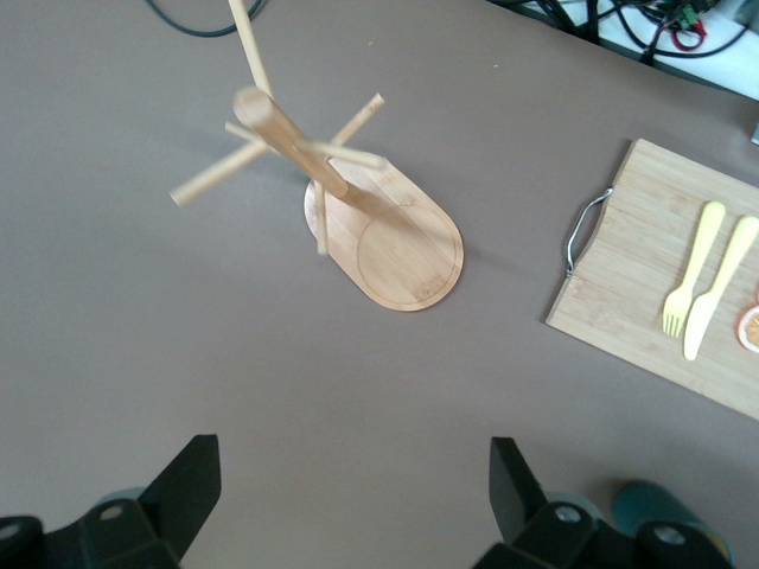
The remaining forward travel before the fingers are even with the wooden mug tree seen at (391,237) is 16.0 in.
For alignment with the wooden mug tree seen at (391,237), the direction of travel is right.
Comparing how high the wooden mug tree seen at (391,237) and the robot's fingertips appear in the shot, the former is higher.
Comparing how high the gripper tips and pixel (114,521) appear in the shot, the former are higher.
